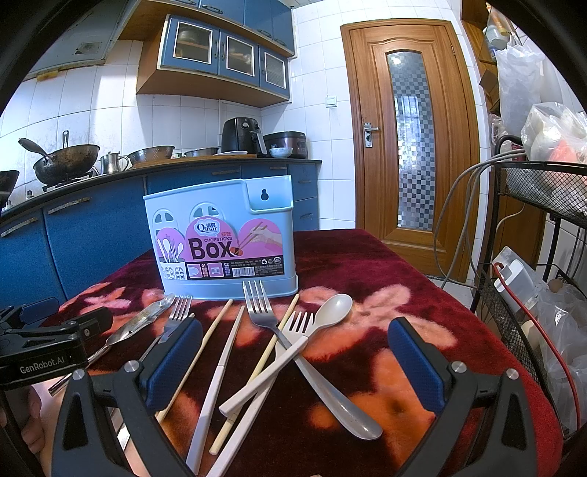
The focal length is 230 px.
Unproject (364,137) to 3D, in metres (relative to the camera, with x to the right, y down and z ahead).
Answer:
(0.477, -0.803, 1.340)

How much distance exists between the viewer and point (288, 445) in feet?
0.30

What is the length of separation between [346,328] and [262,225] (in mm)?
139

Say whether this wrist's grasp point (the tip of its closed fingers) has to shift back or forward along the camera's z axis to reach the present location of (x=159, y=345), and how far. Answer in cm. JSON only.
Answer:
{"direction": "back", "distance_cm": 5.5}

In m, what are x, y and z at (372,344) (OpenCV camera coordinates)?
(0.063, 0.073, 0.166)

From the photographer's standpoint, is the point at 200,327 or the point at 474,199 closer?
the point at 200,327

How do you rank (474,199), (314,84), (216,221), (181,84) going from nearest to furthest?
(216,221) < (181,84) < (474,199) < (314,84)

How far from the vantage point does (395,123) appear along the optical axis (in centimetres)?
119.4

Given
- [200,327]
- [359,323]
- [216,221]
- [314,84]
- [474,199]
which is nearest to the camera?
[200,327]

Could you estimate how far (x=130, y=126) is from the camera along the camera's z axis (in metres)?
0.83

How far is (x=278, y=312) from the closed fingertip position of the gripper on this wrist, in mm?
102

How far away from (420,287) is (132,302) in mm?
391

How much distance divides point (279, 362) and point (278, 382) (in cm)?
1.5

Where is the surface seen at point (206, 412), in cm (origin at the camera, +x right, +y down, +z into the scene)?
(-5.6, 10.0, 10.9)

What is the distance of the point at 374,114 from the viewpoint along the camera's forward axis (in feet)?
4.07

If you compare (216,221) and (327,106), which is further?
(327,106)

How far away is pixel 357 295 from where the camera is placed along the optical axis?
25.8 cm

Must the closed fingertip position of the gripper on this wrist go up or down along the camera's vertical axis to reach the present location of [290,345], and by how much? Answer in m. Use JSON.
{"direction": "down", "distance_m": 0.036}

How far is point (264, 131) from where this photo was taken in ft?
5.65

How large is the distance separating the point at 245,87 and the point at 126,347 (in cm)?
153.2

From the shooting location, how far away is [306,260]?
1.231 ft

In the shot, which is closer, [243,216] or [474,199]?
[243,216]

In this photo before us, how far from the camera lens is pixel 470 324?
16.3cm

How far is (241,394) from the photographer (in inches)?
4.51

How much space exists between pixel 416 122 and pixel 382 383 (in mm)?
1559

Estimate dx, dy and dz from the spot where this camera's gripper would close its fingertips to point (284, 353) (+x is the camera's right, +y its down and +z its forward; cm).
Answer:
(-0.8, 3.5, 2.4)

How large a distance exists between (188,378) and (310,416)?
95mm
